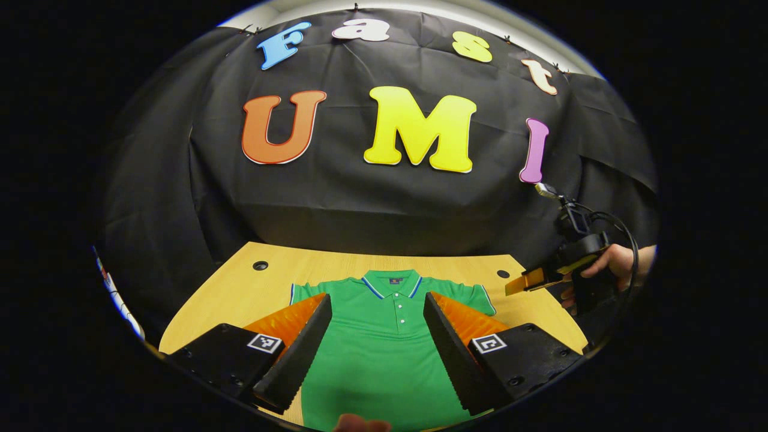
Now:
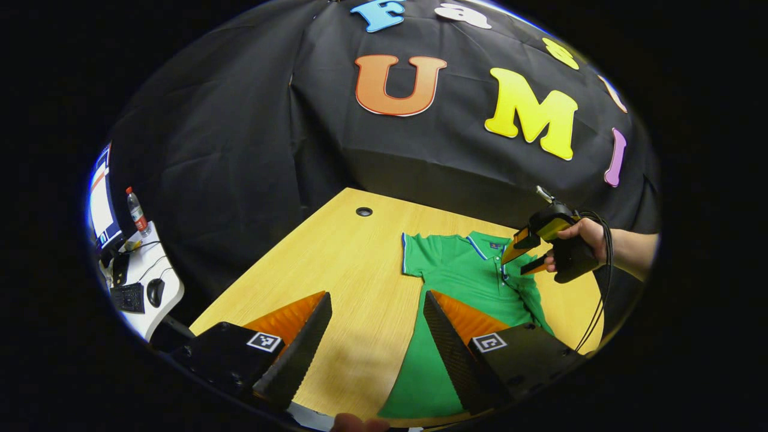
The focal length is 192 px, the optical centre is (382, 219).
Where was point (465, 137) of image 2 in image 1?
[345, 175]
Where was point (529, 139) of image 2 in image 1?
[415, 161]
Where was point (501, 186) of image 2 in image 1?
[393, 218]
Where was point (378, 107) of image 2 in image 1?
[261, 157]
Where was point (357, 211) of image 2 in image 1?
[254, 266]
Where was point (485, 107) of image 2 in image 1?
[364, 136]
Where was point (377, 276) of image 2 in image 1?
hidden
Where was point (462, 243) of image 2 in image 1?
[356, 285]
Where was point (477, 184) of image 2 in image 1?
[367, 220]
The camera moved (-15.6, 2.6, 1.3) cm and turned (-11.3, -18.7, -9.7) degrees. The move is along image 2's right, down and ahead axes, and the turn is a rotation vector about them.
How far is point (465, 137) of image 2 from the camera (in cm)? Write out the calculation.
Same point in image 1: (345, 175)
Lens distortion: too large to triangulate
Depth by eye ≈ 50.4 cm
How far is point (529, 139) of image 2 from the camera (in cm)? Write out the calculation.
Same point in image 1: (415, 161)
Lens distortion: too large to triangulate
Depth by eye ≈ 41.6 cm
